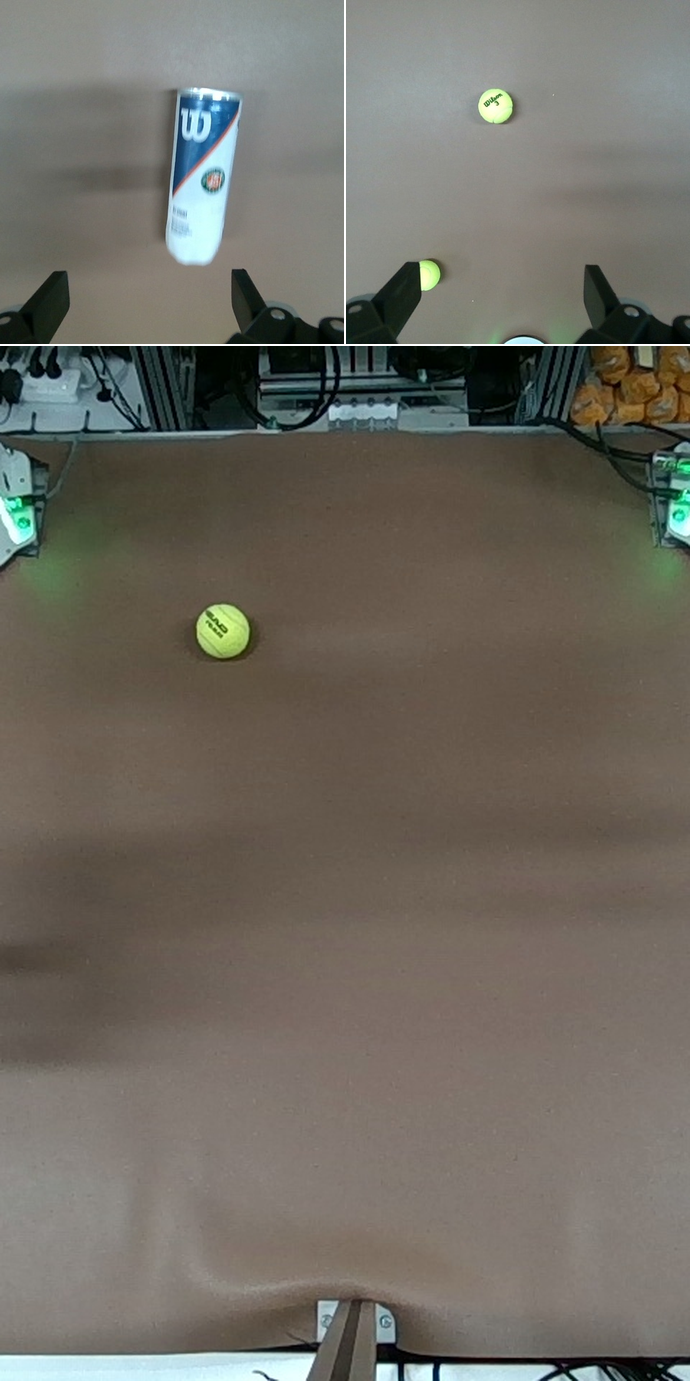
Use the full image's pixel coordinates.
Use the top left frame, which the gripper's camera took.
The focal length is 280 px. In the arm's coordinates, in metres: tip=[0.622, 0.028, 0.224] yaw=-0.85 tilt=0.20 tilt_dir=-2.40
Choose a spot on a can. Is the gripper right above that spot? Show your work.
Can: at (203, 180)
Spot straight below the gripper: (158, 165)
Offset right in the picture ≈ 0.052 m
Offset up in the picture ≈ 0.002 m
Picture right, in the arm's axes = (cos(yaw), sin(yaw)) = (cos(-0.85), sin(-0.85)) = (0.660, -0.751)
Picture up, in the arm's axes = (-sin(yaw), cos(yaw)) = (0.751, 0.660)
Move = offset right × picture right + offset up × picture up = 0.052 × (0.660, -0.751) + 0.002 × (0.751, 0.660) = (0.036, -0.038) m
New position = tip + move = (0.622, 0.028) + (0.036, -0.038) = (0.658, -0.010) m
Distance to move = √(0.036² + (-0.038)²) = 0.052 m
Lined up (within 0.02 m)? 0.052 ≥ 0.02, so no
